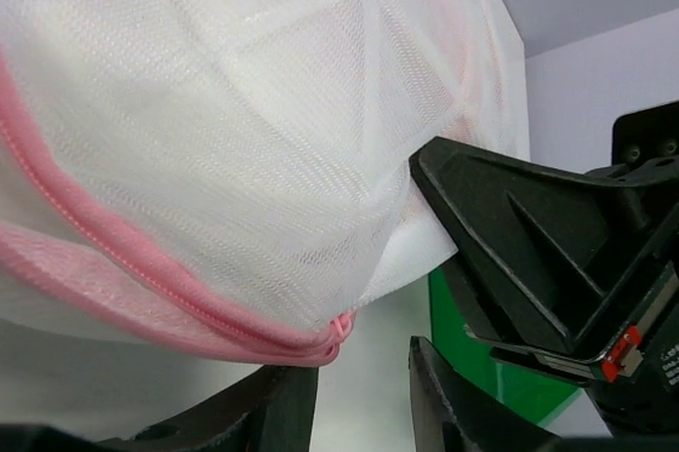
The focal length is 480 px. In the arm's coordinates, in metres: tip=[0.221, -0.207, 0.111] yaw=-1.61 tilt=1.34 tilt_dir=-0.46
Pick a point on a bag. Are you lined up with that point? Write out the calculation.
Bag: at (206, 193)
Where the gripper would land if it went straight down: (157, 351)
Offset right in the image ≈ -0.070 m, ignoring height (the point only appears right of the landing spot because of the viewpoint)
Offset up in the image ≈ 0.021 m
Image right, in the arm's axes = (cos(yaw), sin(yaw)) = (cos(-1.61), sin(-1.61)) = (-0.039, -0.999)
Image up, in the arm's axes = (-sin(yaw), cos(yaw)) = (0.999, -0.039)
Move = offset right * image right + offset up * image up = -0.070 * (-0.039, -0.999) + 0.021 * (0.999, -0.039) = (0.024, 0.069) m
Target = tip + move = (0.221, -0.207) + (0.024, 0.069) = (0.245, -0.138) m
Length of the move = sqrt(0.024^2 + 0.069^2) = 0.073 m
Lined up (within 0.02 m)? 0.073 >= 0.02, so no
